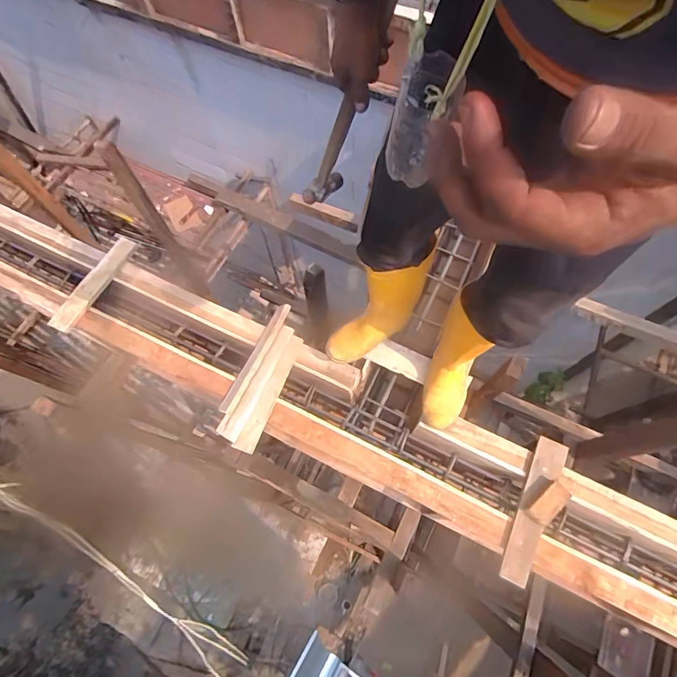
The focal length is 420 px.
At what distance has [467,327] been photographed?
35.37 inches

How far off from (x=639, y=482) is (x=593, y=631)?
2.509ft

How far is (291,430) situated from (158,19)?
2342mm

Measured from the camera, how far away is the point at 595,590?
0.958m

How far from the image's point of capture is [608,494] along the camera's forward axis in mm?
1042

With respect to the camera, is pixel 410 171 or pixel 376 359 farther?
pixel 376 359

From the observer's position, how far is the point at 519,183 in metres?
0.177

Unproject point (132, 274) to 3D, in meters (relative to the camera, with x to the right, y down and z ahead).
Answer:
(-0.643, -0.199, 1.312)

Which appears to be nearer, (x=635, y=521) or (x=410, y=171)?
(x=410, y=171)

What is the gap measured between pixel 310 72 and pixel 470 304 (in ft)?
6.036

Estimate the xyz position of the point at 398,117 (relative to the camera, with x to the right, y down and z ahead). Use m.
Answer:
(0.061, -0.224, 0.427)

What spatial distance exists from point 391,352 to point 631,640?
6.742ft

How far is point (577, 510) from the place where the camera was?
106.2cm

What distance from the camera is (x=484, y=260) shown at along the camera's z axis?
4.379 ft

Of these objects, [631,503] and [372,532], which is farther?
[372,532]

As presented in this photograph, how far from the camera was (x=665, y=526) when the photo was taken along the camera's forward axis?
3.210ft

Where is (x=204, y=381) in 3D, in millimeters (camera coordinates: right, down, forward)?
(-381, 122, 1200)

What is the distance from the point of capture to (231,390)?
113.3cm

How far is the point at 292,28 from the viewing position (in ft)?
6.417

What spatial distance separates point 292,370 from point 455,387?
44.4 cm

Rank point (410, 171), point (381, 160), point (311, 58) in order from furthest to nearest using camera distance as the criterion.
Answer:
point (311, 58) > point (381, 160) > point (410, 171)

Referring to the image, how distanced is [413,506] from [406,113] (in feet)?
3.892

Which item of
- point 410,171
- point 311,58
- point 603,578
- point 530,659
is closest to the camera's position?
point 410,171
